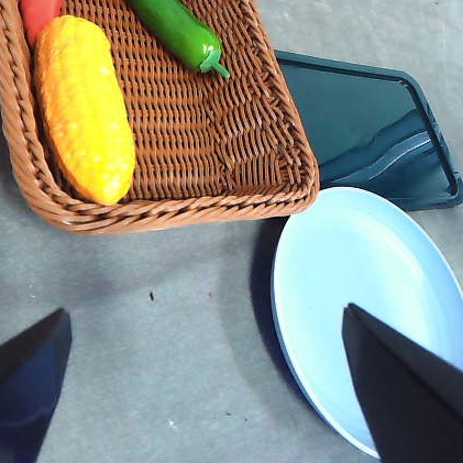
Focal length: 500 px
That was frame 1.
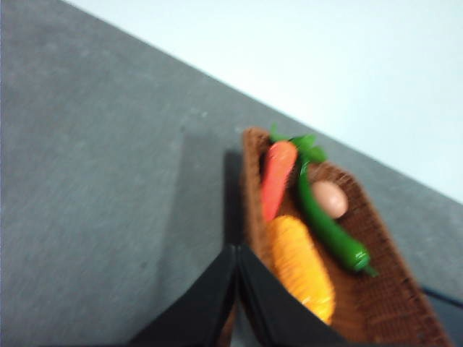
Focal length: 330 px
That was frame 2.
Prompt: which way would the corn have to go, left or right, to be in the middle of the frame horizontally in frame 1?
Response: right

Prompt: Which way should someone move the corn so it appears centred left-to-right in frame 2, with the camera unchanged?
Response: left

